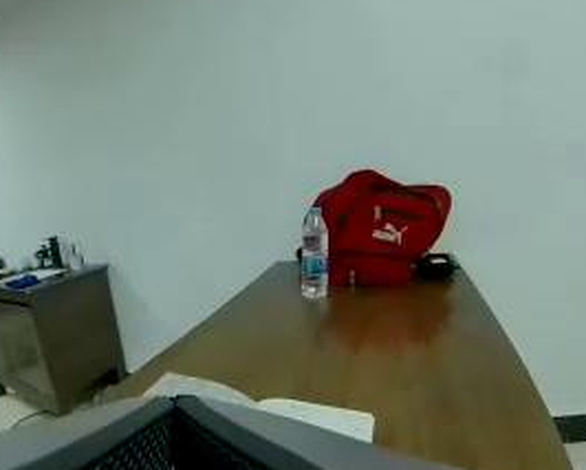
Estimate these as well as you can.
Need depth of the spot at pixel (265, 7) from the camera. Round it. Tell me briefly.
=> It's 107 centimeters away.
How far back from the lens is the spot at pixel (126, 246)? Round it. Tell me briefly.
=> It's 141 centimeters away.
Which of these is closer to the viewer: the spot at pixel (274, 279) or the spot at pixel (113, 219)? Tell me briefly.
=> It looks like the spot at pixel (274, 279) is nearer.
Which is closer to the camera if you compare the spot at pixel (175, 303) and the spot at pixel (340, 31)? Tell me briefly.
=> the spot at pixel (340, 31)
Work out how far the spot at pixel (263, 179) is from the spot at pixel (113, 219). Round it. Tell me briefly.
=> approx 77 centimeters
Camera distance of the spot at pixel (263, 179)? Round it. Tell me briefly.
=> Estimated at 119 centimeters.
If you stretched a string from the spot at pixel (126, 246) straight to the spot at pixel (265, 7), how long would it be? Round it. Tell me briefly.
=> Roughly 116 centimeters.
